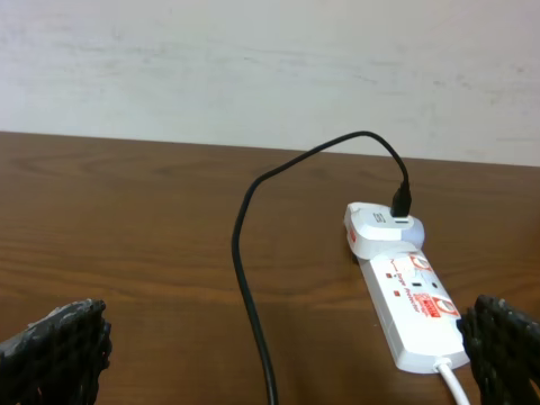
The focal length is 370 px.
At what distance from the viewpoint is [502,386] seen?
0.083 meters

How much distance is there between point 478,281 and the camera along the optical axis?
366 mm

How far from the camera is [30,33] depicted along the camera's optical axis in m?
0.524

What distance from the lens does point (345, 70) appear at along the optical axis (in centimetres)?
56.2

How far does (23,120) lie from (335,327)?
0.583 meters

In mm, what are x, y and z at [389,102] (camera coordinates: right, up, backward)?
(196, 162, -590)

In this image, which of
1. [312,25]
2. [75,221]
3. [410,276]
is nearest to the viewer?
[410,276]

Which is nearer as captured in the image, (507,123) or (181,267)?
(181,267)

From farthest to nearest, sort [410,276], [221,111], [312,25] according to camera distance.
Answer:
[221,111] > [312,25] > [410,276]

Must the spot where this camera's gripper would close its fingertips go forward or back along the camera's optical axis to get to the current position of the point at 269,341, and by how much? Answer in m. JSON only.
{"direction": "forward", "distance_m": 0.199}

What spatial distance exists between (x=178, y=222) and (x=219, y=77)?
0.256m

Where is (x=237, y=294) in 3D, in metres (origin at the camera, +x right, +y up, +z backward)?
(-0.029, -0.084, -0.335)

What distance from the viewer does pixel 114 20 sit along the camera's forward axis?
52.0cm

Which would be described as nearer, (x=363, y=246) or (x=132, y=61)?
(x=363, y=246)

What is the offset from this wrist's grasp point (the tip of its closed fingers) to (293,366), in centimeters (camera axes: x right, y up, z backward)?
(1.6, -8.9, -18.0)

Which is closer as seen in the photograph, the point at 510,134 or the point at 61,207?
the point at 61,207

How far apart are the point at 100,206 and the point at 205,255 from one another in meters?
0.168

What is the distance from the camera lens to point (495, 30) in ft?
1.760

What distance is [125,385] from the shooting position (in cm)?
25.5

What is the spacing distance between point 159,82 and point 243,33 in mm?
150

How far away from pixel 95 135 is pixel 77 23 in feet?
0.556

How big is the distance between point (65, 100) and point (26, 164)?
0.116 meters

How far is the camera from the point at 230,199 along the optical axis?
48.1cm

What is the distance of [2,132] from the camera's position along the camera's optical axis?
60.3cm

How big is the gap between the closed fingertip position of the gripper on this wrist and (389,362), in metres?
0.227

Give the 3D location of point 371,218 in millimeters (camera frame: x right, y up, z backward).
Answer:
(101, -16, -358)

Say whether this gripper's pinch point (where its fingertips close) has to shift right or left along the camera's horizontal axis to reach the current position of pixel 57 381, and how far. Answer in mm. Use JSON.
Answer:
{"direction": "left", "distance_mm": 47}
